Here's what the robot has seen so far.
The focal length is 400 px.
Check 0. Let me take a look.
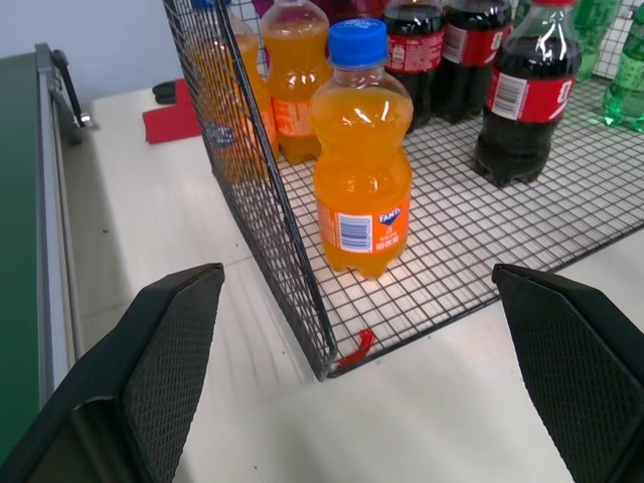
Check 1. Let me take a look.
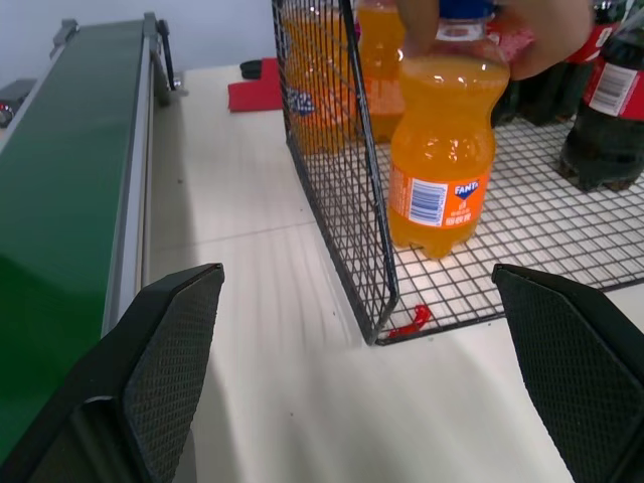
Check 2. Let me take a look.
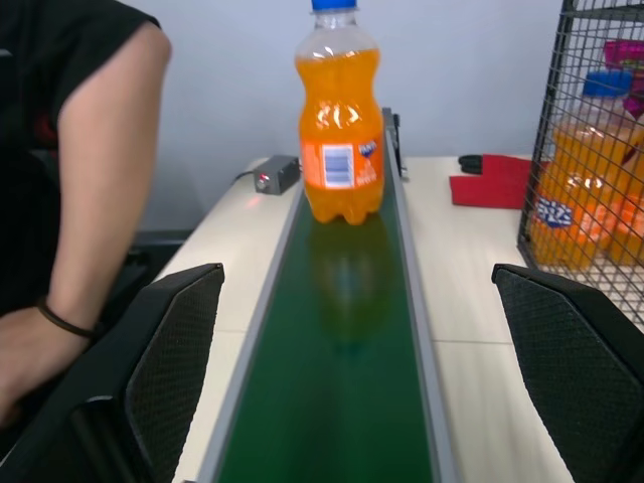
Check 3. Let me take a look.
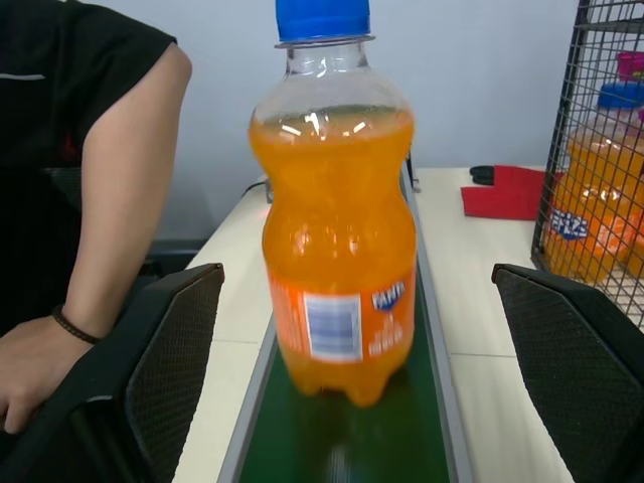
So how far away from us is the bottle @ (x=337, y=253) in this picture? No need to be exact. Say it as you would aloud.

One hundred fifty millimetres.

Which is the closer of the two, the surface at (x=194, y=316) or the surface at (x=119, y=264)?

The surface at (x=194, y=316).

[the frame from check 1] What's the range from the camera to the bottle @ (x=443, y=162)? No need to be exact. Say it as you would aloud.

Two hundred twenty-six millimetres.

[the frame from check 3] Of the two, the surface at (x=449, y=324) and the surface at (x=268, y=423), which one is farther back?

The surface at (x=449, y=324).

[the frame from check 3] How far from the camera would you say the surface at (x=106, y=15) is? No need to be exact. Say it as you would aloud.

Three hundred eighty-three millimetres.

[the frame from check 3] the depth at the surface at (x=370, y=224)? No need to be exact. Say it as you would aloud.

One hundred fifty-two millimetres.

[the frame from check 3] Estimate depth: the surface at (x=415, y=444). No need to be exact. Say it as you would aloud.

One hundred fifty-four millimetres.

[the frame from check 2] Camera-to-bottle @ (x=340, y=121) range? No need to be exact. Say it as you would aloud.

Two hundred eighty-three millimetres.

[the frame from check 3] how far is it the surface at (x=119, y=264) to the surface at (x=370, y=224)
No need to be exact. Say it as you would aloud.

Three hundred forty-six millimetres.

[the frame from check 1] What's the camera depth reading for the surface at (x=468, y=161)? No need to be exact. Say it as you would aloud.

Two hundred twenty-five millimetres.

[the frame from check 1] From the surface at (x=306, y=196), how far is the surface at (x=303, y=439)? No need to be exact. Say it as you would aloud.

Two hundred millimetres.

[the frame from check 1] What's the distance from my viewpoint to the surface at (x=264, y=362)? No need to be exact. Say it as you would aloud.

Two hundred nineteen millimetres.

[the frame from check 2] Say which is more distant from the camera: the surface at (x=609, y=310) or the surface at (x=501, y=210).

The surface at (x=501, y=210).

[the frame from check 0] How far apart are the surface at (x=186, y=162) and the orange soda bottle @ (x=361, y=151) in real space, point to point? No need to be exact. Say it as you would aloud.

Two hundred fifty-six millimetres.

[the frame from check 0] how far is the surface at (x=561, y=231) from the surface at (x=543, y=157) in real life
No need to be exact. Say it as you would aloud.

Sixty-eight millimetres.

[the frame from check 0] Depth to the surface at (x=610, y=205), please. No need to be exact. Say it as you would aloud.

Three hundred twenty-four millimetres.

